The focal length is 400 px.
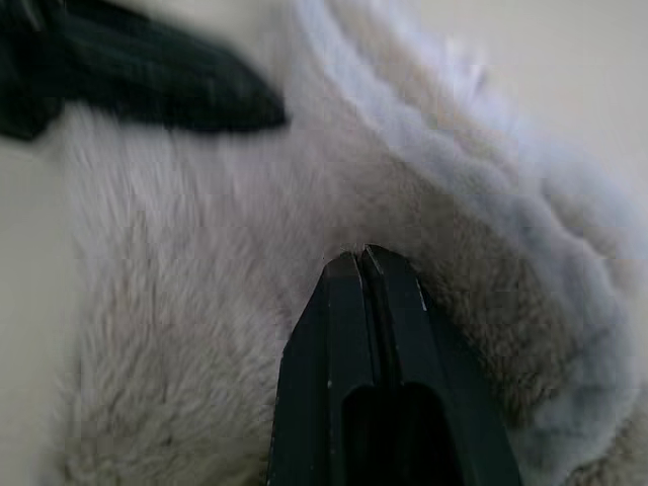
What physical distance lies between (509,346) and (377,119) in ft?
0.19

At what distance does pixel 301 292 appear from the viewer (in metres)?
0.09

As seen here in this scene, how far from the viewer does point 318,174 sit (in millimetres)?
99

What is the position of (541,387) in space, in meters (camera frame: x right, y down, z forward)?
(0.036, 0.023, 0.063)

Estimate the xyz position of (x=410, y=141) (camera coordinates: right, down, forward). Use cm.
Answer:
(2.1, -2.3, 9.1)

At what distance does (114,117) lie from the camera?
0.362 feet

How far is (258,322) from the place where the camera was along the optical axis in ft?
0.26

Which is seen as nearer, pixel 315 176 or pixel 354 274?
pixel 354 274

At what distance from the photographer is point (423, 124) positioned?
9.1cm

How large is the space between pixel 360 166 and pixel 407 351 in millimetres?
49

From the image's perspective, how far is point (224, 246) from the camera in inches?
3.53

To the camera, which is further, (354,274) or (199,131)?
(199,131)

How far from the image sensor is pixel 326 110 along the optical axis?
105 mm

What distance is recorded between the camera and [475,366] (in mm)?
61

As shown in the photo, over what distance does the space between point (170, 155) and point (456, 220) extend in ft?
0.23

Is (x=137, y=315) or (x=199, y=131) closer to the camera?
(x=137, y=315)

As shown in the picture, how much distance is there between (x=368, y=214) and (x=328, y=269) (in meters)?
0.02

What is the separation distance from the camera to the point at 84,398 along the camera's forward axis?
0.225ft

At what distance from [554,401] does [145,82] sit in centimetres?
11.3

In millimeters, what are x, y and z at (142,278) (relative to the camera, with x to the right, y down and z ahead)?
(-35, 7, 80)
